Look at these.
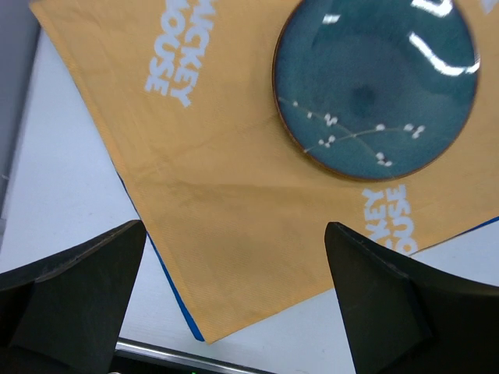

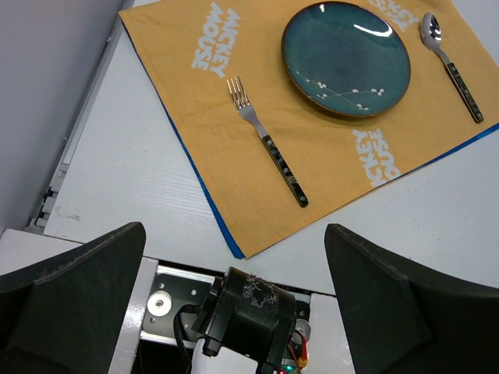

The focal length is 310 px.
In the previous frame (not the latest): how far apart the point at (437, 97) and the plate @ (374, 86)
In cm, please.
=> It's about 6.8 cm.
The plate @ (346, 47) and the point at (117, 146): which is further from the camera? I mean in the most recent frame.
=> The plate @ (346, 47).
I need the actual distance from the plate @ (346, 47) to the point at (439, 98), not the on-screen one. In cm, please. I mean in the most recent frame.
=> My estimate is 18.2 cm.
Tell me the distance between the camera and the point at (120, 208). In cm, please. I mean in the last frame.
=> Roughly 39.6 cm.
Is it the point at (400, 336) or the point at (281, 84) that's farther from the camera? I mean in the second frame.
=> The point at (281, 84) is deeper.
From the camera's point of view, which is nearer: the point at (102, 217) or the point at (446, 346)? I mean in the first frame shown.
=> the point at (446, 346)
